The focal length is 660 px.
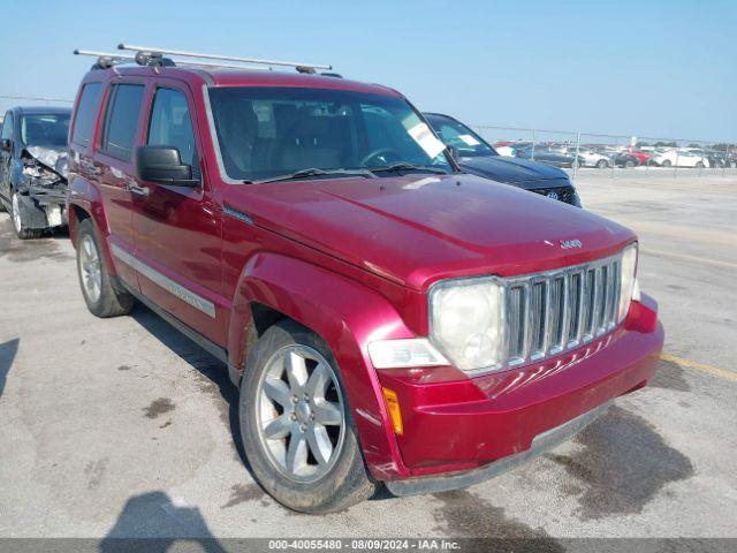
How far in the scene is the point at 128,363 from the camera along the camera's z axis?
4.74 m

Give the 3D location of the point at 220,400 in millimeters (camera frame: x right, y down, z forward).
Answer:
(-933, 780, 4148)

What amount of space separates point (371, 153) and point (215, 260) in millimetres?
1209

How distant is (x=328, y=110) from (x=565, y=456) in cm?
248

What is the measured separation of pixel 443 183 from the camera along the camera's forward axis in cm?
379

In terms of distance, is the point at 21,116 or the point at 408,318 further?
the point at 21,116

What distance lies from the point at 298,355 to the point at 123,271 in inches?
101

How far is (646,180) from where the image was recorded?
25.8m

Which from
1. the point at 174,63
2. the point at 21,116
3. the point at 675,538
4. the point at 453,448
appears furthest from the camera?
the point at 21,116

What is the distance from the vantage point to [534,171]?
7.94m

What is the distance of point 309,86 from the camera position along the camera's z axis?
4184 millimetres

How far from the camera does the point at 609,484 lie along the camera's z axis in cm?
325

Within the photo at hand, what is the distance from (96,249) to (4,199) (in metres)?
6.05

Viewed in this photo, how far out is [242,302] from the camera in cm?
319

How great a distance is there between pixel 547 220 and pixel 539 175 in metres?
4.88

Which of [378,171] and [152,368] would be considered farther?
[152,368]

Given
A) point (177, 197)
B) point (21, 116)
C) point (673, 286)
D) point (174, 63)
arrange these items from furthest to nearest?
point (21, 116)
point (673, 286)
point (174, 63)
point (177, 197)

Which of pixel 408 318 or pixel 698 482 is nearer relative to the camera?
pixel 408 318

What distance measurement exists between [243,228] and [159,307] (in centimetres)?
148

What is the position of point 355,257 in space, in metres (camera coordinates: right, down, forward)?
(-0.05, -0.08, 2.63)

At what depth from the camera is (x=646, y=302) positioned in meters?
3.52

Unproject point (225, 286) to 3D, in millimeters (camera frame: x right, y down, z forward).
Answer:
(-753, 51, 3459)

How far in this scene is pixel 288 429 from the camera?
3.01 metres
